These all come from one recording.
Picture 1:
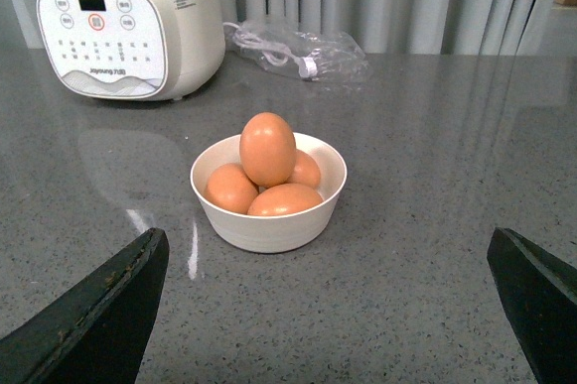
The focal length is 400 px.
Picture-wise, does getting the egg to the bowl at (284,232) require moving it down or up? down
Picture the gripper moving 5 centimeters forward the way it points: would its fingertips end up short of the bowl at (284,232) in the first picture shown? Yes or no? yes
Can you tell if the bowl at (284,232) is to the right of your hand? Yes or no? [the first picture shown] no
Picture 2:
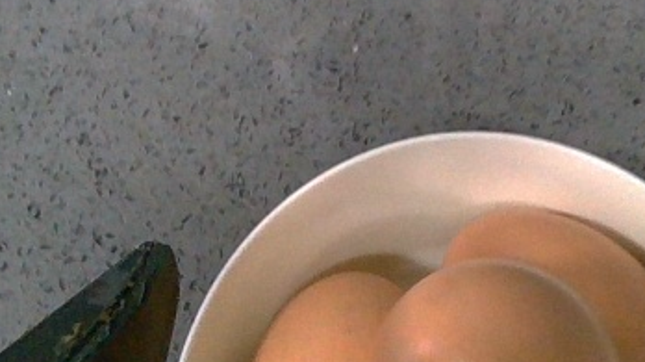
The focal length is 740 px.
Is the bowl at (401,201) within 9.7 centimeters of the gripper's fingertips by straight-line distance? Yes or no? yes
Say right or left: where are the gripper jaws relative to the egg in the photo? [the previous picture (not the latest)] right
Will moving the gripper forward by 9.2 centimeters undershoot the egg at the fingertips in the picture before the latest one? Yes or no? yes
